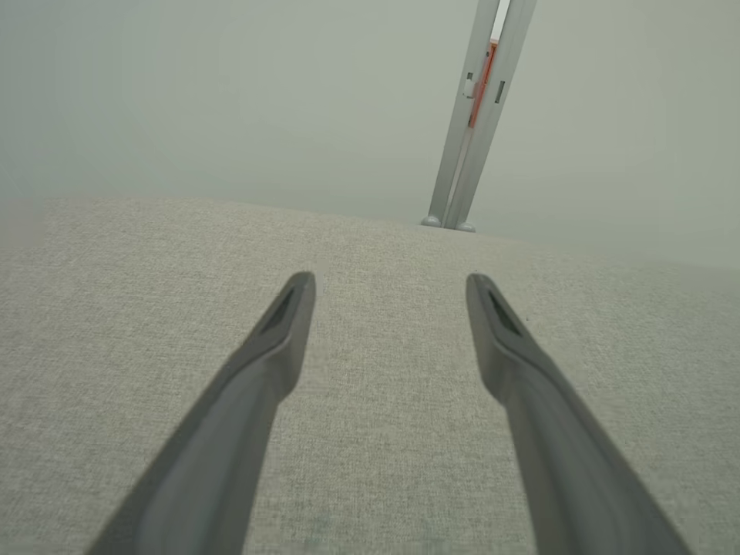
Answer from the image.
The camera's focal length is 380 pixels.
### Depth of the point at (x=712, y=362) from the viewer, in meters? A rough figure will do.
~0.28 meters

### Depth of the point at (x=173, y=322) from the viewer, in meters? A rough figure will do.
~0.24 meters

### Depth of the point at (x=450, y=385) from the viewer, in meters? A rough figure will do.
~0.23 meters

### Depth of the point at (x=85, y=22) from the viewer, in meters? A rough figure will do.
~0.55 meters

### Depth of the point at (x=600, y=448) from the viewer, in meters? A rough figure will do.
~0.06 meters

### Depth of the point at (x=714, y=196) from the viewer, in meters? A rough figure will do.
~0.70 meters

